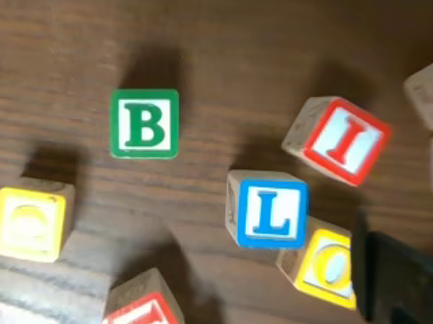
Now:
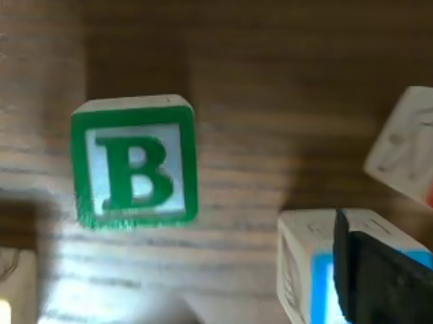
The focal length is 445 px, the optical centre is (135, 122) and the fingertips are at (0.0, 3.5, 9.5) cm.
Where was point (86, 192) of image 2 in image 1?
[116, 135]
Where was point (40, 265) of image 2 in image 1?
[77, 195]
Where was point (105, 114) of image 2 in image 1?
[130, 92]
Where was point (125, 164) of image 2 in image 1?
[139, 120]
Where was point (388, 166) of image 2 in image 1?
[292, 141]
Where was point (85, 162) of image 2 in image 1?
[117, 118]
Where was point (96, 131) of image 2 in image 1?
[125, 101]
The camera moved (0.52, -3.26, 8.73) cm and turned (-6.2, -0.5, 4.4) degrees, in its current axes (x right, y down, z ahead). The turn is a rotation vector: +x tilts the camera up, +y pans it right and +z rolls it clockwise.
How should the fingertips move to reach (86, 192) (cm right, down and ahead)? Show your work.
In image 1: (116, 135)
Lens distortion: small
With the camera's turn undone = (116, 135) rotated by (6.2, 0.5, -4.4) degrees = (119, 88)
Disparity in y = 88 - 192 = -104 px
Pixels from centre = 88 - 122 = -34 px
Depth = (focal length · move down - pixels from centre · move ahead) / disparity = (445 · (-3.26) - (-34) · 8.73) / (-104) = (-1450.7 - (-296.82)) / (-104) = -1153.88 / (-104) = 11.1 cm
Right of the camera = (x - centre x) · depth / focal length = (86 - 135) · 11.1 / 445 = -1.2 cm
Down from the camera = (y - centre y) · depth / focal length = (192 - 122) · 11.1 / 445 = 1.7 cm
From the fingertips = (right, down, depth) - fingertips = (-1.2, 1.7, 11.1) - (0.0, 3.5, 9.5) = (-1.2, -1.8, 1.6) cm
Between the fingers? no
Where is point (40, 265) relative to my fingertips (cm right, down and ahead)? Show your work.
In image 1: (77, 195)
Lens distortion: small
With the camera's turn undone = (77, 195) rotated by (6.2, 0.5, -4.4) degrees = (85, 150)
Disparity in y = 150 - 265 = -115 px
Pixels from centre = 150 - 122 = 28 px
Depth = (focal length · move down - pixels from centre · move ahead) / disparity = (445 · (-3.26) - 28 · 8.73) / (-115) = (-1450.7 - 244.44) / (-115) = -1695.14 / (-115) = 14.7 cm
Right of the camera = (x - centre x) · depth / focal length = (40 - 135) · 14.7 / 445 = -3.1 cm
Down from the camera = (y - centre y) · depth / focal length = (265 - 122) · 14.7 / 445 = 4.7 cm
From the fingertips = (right, down, depth) - fingertips = (-3.1, 4.7, 14.7) - (0.0, 3.5, 9.5) = (-3.1, 1.2, 5.2) cm
Between the fingers? no
